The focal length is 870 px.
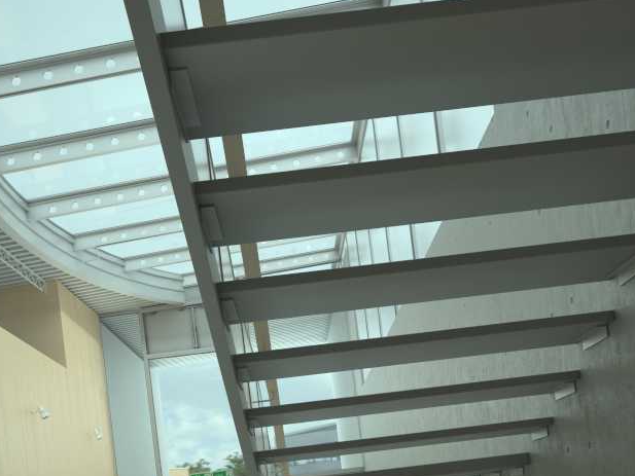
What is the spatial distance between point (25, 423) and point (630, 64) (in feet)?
32.7

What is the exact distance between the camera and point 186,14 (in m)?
8.85

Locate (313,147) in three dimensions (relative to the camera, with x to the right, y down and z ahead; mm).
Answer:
(-60, -1127, 12472)

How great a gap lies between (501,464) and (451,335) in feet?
5.37

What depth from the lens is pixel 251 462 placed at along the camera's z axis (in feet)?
13.6

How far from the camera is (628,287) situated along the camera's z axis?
11.2 feet

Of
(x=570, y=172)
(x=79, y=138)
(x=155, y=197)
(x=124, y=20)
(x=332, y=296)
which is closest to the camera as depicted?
(x=570, y=172)

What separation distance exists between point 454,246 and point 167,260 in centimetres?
975

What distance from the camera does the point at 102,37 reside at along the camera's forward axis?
29.2ft

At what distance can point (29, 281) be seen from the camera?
13.3 metres

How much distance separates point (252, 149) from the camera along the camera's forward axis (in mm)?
12126

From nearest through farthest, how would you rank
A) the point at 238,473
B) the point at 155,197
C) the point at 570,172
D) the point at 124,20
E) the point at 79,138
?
the point at 570,172 < the point at 124,20 < the point at 79,138 < the point at 155,197 < the point at 238,473

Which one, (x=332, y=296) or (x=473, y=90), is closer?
(x=473, y=90)

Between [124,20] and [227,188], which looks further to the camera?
[124,20]

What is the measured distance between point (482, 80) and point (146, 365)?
1489cm

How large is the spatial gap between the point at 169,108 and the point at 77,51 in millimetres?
7136

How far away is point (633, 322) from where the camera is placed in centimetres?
335

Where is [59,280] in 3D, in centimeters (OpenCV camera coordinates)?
(-412, 66, 1430)

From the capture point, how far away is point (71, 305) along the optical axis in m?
14.9

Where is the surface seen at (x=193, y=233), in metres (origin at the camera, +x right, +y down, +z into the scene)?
(-0.36, -0.01, 2.66)

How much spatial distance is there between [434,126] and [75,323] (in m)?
9.49

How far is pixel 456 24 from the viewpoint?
228cm
